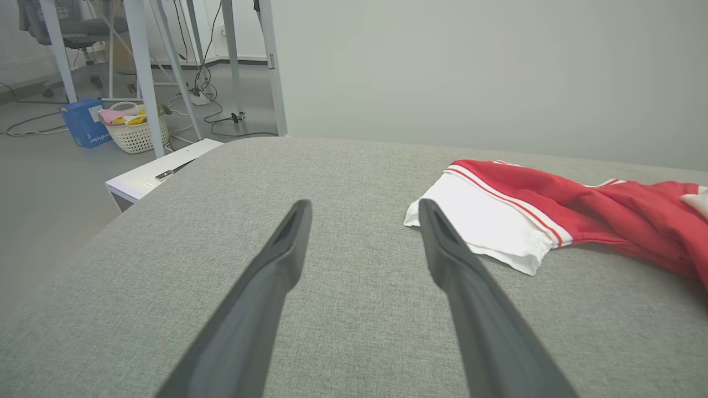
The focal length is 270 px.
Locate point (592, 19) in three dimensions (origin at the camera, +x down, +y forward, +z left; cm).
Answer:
(-32.3, 47.9, -44.9)

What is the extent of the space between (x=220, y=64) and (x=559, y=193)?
123.75 inches

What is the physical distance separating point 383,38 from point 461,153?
1.065ft

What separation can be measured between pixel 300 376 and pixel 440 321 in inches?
4.12

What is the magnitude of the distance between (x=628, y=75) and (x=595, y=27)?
0.125 metres

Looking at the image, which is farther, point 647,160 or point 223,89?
point 223,89

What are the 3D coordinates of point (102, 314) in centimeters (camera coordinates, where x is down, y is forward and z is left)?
(9.8, 20.4, 19.8)

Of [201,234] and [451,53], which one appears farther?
[451,53]

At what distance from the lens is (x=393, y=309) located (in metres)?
0.206

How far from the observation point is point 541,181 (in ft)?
0.939

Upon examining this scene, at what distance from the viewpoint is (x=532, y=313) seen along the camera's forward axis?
0.661ft

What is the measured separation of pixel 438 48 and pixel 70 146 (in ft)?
5.499

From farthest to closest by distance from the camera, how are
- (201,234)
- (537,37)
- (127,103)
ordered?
1. (127,103)
2. (537,37)
3. (201,234)

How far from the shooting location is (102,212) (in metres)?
0.843

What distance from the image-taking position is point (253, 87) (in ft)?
6.886

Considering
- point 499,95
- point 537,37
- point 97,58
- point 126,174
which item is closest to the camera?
point 537,37

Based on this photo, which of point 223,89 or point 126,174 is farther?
point 223,89

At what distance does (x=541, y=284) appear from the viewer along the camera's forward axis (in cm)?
22.0

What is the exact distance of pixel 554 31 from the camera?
0.504m

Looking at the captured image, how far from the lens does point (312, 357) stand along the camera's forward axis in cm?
18.1

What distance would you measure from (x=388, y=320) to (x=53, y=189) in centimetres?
135.9

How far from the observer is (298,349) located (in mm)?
185

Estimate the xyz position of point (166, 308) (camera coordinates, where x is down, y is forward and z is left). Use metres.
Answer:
(0.093, 0.207, 0.146)
